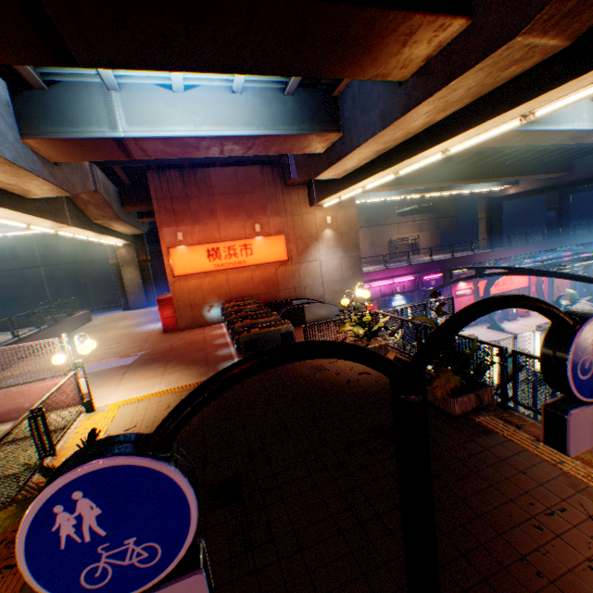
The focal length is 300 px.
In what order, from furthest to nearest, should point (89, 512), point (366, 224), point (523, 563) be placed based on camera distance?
point (366, 224), point (523, 563), point (89, 512)

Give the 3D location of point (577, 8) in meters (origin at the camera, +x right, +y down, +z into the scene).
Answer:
(4.49, -4.60, 4.74)

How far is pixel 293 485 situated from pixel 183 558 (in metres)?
4.22

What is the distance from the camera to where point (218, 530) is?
14.0ft

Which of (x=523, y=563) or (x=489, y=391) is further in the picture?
(x=489, y=391)

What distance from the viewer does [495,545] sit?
3576 mm

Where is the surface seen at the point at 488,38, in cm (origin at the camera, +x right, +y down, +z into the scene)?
(351, -471, 541)

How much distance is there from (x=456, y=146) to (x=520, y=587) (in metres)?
9.93

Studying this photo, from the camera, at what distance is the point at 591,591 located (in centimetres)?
302

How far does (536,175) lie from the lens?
29.2m

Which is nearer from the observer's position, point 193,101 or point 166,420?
point 166,420

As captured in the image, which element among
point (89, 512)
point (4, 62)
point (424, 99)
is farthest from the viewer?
point (424, 99)

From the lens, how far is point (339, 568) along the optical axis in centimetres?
355

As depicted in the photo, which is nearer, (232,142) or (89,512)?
(89,512)

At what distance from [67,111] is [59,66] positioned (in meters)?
3.57

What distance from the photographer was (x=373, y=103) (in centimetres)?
878

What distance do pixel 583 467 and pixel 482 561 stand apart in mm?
2458

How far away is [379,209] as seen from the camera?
1900 inches

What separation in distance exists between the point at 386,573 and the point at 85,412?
8.67 meters

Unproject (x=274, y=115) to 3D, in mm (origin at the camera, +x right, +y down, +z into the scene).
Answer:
(-734, -6105, 9992)

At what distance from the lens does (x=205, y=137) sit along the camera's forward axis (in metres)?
9.51

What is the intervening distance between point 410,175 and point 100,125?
2273cm

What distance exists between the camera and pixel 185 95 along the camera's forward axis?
359 inches
